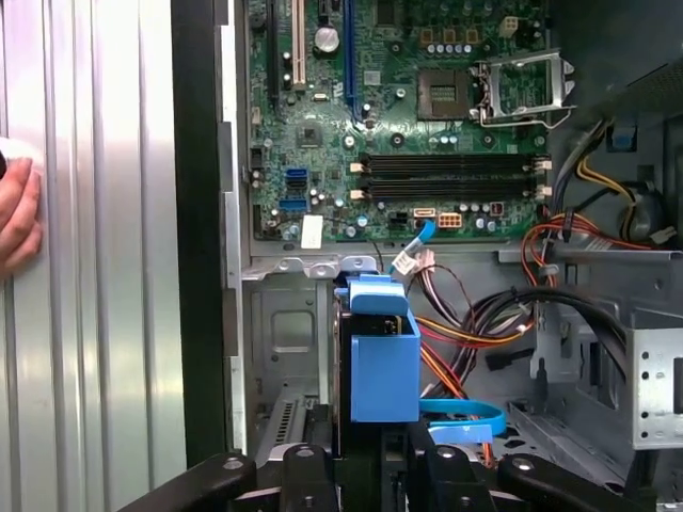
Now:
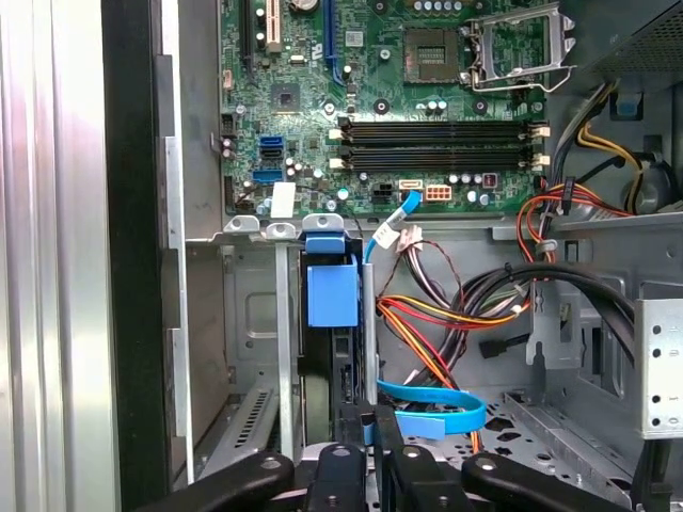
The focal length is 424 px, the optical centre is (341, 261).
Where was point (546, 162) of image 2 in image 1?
[549, 193]
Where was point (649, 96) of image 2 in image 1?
[642, 130]
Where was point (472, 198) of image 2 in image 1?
[480, 225]
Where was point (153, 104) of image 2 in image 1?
[216, 165]
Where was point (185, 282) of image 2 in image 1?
[241, 316]
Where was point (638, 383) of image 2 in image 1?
[630, 401]
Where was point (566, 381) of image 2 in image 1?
[566, 393]
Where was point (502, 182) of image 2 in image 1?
[507, 210]
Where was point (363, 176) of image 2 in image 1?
[381, 205]
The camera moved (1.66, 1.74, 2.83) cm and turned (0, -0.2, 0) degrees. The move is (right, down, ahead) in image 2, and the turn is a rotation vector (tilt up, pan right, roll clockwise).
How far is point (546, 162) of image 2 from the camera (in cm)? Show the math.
Match in image 1: (549, 193)
Lens distortion: small
Without the rotation = (549, 193) rotated by (0, 0.2, 0) degrees = (551, 193)
Shift in y = 193 - 162 = 31 px
Pixels from centre = 193 - 261 = -68 px
Depth = (focal length · move down - pixels from centre · move ahead) / shift = (424 · 1.74 - (-68) · 2.83) / 31 = (737.76 - (-192.44)) / 31 = 930.2 / 31 = 30.0 cm
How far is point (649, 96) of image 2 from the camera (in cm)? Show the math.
Match in image 1: (642, 130)
Lens distortion: small
Without the rotation = (642, 130) rotated by (0, 0.2, 0) degrees = (644, 130)
Shift in y = 130 - 96 = 34 px
Pixels from centre = 130 - 261 = -131 px
Depth = (focal length · move down - pixels from centre · move ahead) / shift = (424 · 1.74 - (-131) · 2.83) / 34 = (737.76 - (-370.73)) / 34 = 1108.49 / 34 = 32.6 cm
